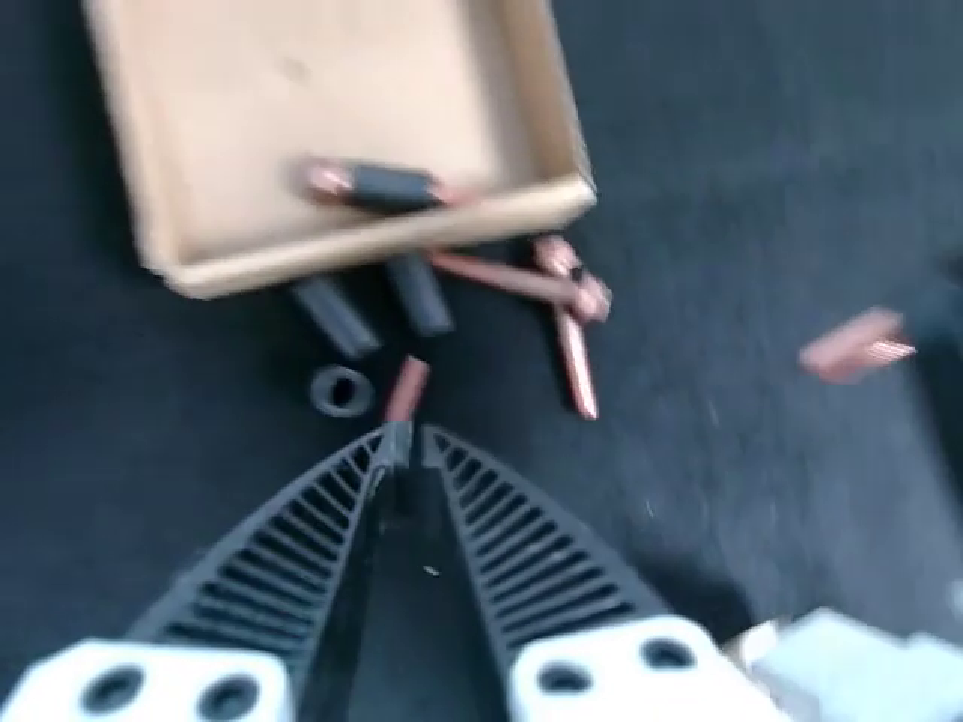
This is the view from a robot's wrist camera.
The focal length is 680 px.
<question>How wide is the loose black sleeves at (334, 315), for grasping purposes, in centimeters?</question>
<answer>Approximately 1.6 cm.</answer>
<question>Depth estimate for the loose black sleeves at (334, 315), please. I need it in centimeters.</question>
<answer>Approximately 26.1 cm.</answer>
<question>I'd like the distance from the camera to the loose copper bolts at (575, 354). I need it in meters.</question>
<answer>Approximately 0.285 m.</answer>
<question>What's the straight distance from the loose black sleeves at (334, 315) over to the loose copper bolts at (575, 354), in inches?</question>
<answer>Approximately 3.9 in.</answer>
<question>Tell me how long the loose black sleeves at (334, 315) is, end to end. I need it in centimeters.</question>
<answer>Approximately 3.7 cm.</answer>
